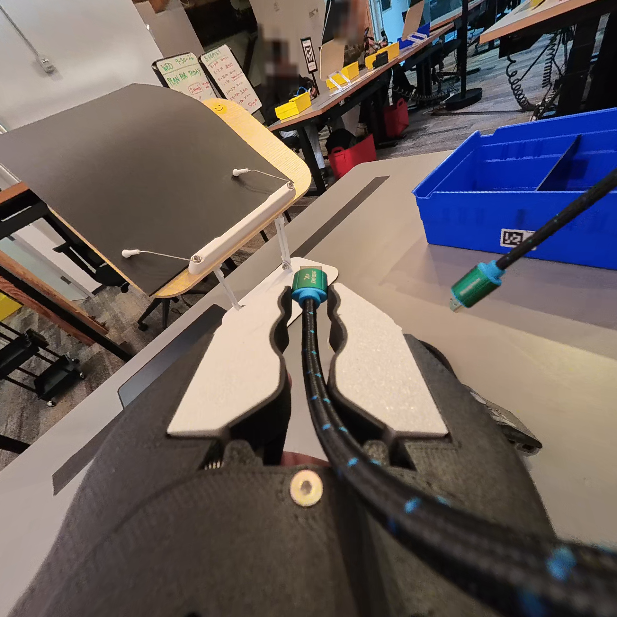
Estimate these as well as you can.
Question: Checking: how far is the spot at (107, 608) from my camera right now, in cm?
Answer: 3.7

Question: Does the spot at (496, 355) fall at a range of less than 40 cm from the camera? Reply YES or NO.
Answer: YES

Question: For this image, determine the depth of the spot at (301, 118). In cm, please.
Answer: 211.5

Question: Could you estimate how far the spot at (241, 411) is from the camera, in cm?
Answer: 6.7

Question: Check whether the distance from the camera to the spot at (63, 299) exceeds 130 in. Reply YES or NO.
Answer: NO

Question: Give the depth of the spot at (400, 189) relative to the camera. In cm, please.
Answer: 64.9

